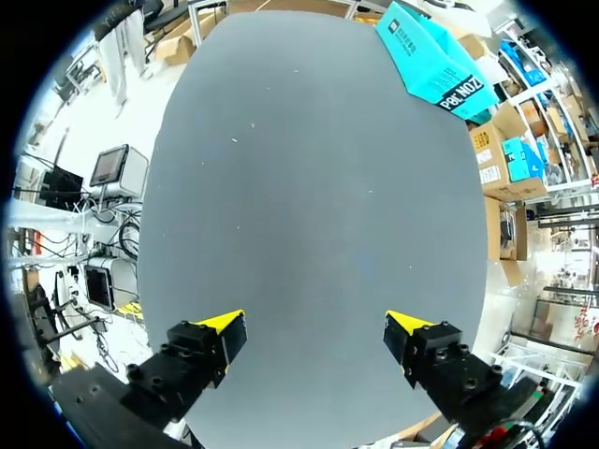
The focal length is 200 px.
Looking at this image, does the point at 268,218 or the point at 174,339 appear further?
the point at 268,218

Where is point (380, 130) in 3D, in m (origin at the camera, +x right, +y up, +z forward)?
(0.116, 0.184, 0.284)

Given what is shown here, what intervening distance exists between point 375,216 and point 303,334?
19.6 cm

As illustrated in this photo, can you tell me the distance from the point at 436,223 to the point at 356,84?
0.299m

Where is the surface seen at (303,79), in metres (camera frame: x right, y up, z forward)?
(-0.015, 0.278, 0.262)

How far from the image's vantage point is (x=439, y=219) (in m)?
0.302

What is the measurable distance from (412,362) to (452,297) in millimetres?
337

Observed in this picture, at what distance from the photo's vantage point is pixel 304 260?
0.252 m

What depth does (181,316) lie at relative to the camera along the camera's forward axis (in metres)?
0.215

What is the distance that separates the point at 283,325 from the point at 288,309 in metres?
0.024

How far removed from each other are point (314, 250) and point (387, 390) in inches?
12.22

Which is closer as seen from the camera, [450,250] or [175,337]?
[175,337]

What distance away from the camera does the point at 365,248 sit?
26.9 cm

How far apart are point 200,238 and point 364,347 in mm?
285

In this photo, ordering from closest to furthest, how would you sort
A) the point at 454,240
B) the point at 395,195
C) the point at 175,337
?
1. the point at 175,337
2. the point at 395,195
3. the point at 454,240

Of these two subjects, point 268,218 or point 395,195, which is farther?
point 395,195

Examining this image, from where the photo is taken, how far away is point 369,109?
0.928 ft

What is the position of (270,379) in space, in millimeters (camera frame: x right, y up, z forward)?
(-62, -211, 236)

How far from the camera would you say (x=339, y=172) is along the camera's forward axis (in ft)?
0.871

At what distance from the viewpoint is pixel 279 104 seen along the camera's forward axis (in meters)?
0.252

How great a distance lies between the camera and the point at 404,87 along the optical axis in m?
0.309

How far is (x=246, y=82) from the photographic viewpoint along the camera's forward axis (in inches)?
9.56

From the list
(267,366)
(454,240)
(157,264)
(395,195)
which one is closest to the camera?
(157,264)
